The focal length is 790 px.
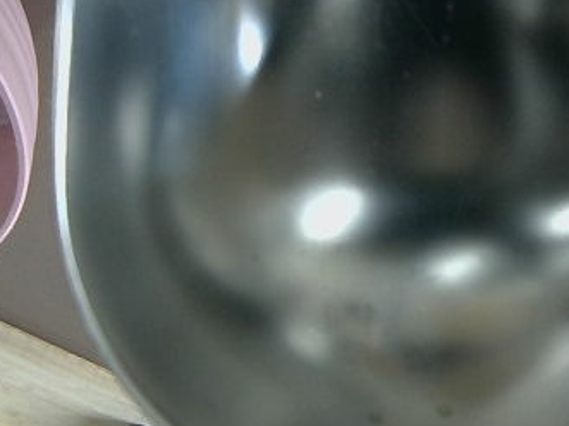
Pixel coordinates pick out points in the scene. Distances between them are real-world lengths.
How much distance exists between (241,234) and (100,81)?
0.110ft

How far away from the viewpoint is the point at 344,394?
0.102 m

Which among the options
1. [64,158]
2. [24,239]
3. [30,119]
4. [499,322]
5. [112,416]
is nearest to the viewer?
[499,322]

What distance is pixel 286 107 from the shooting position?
0.423ft

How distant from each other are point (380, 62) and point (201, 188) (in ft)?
0.123

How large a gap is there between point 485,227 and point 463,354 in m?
0.022

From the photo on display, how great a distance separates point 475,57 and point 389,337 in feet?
0.173

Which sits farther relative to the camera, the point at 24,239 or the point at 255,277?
the point at 24,239

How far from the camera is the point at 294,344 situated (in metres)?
0.109

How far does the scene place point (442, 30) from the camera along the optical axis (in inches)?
5.24

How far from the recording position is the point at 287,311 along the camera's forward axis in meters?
0.112

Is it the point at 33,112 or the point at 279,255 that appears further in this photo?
the point at 33,112

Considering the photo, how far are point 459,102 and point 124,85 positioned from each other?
0.181ft

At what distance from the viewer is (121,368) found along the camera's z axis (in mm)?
110

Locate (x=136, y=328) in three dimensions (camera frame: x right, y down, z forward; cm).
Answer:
(-2.0, 1.5, 11.0)

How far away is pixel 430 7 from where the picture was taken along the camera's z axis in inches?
5.27

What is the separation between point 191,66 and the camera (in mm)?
128

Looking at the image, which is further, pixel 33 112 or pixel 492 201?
pixel 33 112

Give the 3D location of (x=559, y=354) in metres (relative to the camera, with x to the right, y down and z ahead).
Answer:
(0.036, 0.019, 0.105)

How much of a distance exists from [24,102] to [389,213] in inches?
8.00

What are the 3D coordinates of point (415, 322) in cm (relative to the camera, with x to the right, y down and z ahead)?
(1.8, 1.5, 11.0)

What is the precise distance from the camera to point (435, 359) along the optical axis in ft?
0.344

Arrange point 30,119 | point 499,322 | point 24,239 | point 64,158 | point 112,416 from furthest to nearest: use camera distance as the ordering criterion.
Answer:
point 112,416 → point 24,239 → point 30,119 → point 64,158 → point 499,322
